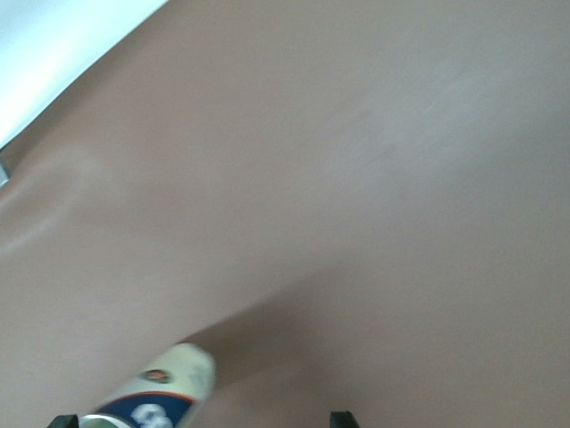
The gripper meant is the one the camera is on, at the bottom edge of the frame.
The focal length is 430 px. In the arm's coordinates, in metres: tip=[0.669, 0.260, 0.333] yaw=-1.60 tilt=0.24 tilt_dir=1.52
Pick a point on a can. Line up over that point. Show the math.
Can: pixel (156, 401)
Going straight down, the gripper lands at: (292, 284)
Offset right in the picture: about -0.100 m
Offset up in the picture: about -0.078 m
Picture right, in the arm's axes = (cos(yaw), sin(yaw)) = (cos(-1.60), sin(-1.60)) = (-0.029, -1.000)
Picture up, in the arm's axes = (-sin(yaw), cos(yaw)) = (1.000, -0.029)
Move = offset right * picture right + offset up * picture up = -0.100 * (-0.029, -1.000) + (-0.078) * (1.000, -0.029) = (-0.075, 0.102) m
Goal = tip + move = (0.669, 0.260) + (-0.075, 0.102) = (0.594, 0.362) m
Length of the move = sqrt((-0.075)^2 + 0.102^2) = 0.127 m
Lined up before the move (within 0.02 m)? 0.127 >= 0.02, so no
